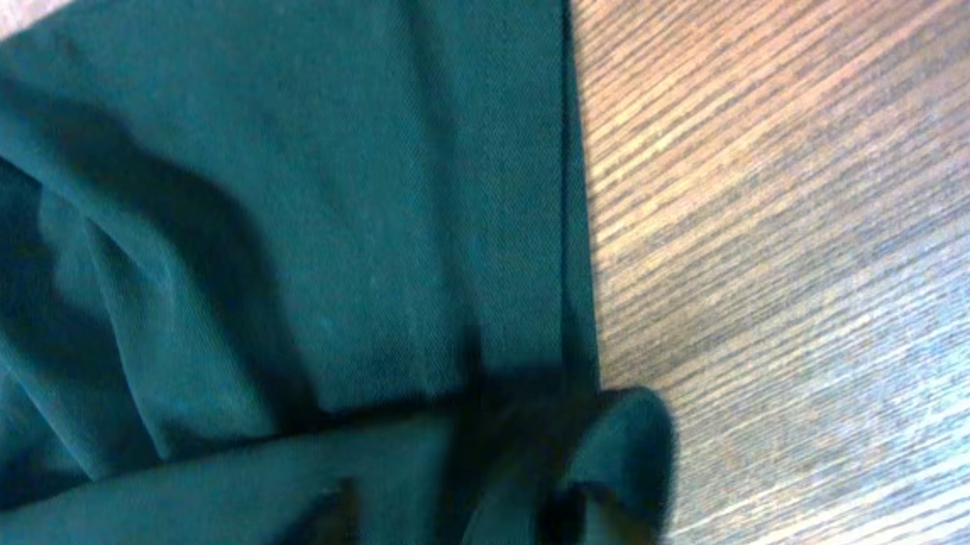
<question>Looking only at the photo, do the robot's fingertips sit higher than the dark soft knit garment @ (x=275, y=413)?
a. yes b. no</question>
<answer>b</answer>
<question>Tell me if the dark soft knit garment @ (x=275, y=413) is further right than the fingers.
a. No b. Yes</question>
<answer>a</answer>
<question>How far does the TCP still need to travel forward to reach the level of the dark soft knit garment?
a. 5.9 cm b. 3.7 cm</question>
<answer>a</answer>
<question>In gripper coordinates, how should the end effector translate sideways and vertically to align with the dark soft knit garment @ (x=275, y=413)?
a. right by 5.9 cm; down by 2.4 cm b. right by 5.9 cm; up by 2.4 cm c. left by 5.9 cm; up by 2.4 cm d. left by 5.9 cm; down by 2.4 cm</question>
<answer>d</answer>
